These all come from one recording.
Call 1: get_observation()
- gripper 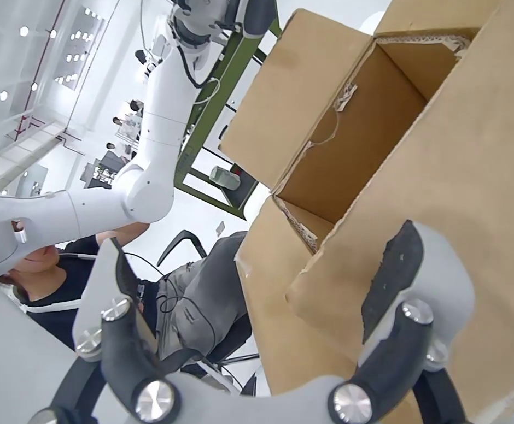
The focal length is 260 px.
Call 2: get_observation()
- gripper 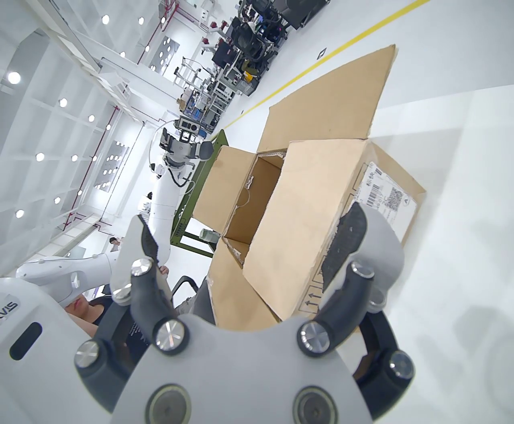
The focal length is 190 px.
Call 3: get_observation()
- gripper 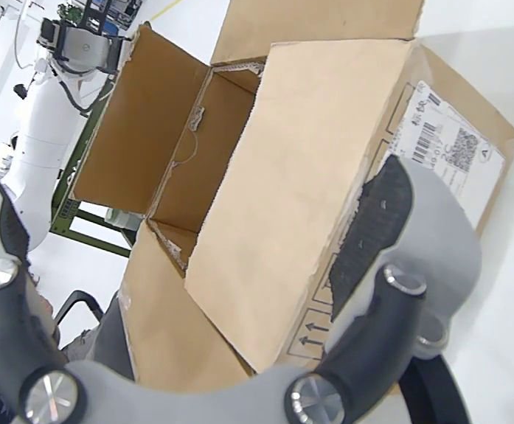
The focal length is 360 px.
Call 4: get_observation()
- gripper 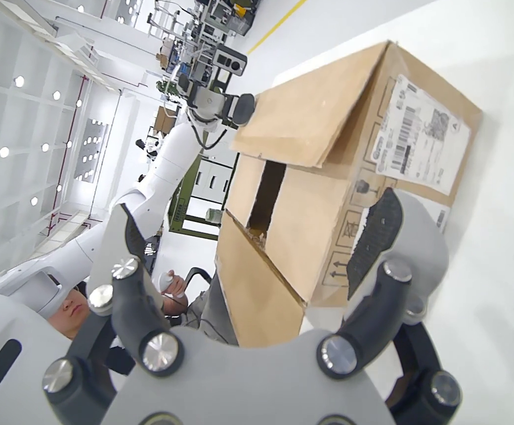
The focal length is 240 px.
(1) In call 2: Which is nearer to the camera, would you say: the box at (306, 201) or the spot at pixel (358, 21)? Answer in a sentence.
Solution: From the camera's viewpoint, the closer of the box at (306, 201) and the spot at pixel (358, 21) is the box at (306, 201).
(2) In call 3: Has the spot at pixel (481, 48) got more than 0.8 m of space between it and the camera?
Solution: no
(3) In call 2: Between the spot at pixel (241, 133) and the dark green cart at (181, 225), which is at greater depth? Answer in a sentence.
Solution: Of the spot at pixel (241, 133) and the dark green cart at (181, 225), the one sitting further away is the spot at pixel (241, 133).
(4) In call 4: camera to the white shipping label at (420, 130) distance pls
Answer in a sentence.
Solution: Along the camera's viewing axis, the white shipping label at (420, 130) is 0.203 m out.
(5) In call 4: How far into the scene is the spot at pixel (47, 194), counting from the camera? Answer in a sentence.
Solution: The camera sees the spot at pixel (47, 194) at a depth of 5.817 m.
